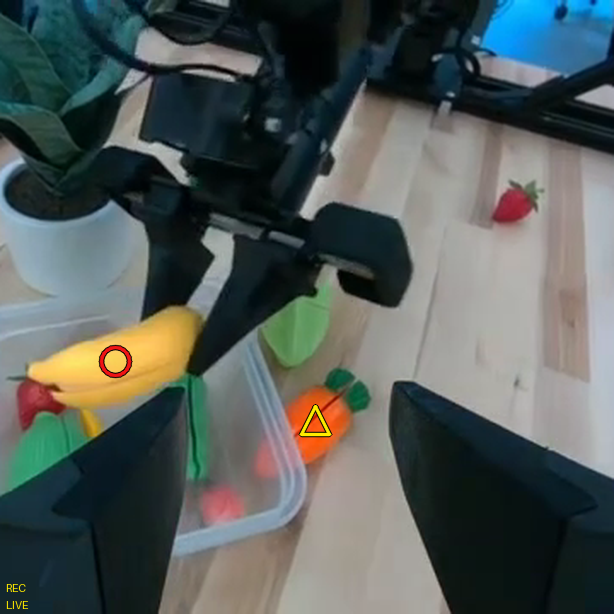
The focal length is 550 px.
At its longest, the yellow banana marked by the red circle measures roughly 7.0 cm.
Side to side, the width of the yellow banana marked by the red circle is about 3.1 cm.
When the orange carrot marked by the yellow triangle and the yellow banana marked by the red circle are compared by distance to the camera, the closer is the yellow banana.
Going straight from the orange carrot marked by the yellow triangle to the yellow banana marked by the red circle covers 14.8 cm.
